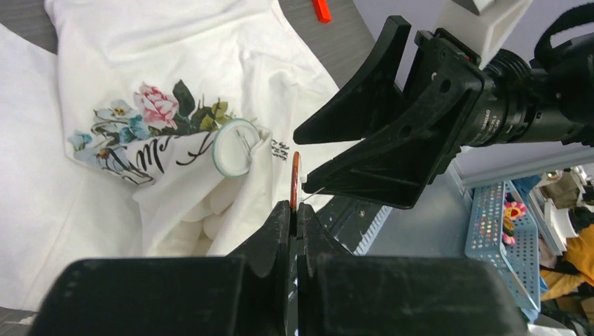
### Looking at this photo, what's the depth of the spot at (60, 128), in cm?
28.2 centimetres.

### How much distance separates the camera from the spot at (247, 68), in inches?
Approximately 17.6 inches.

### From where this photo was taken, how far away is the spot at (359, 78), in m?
I'd estimate 0.233 metres.

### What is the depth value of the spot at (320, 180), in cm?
Its depth is about 20.9 centimetres.

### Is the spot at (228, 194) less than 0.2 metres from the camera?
No.

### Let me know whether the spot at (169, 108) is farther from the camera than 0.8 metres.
No.

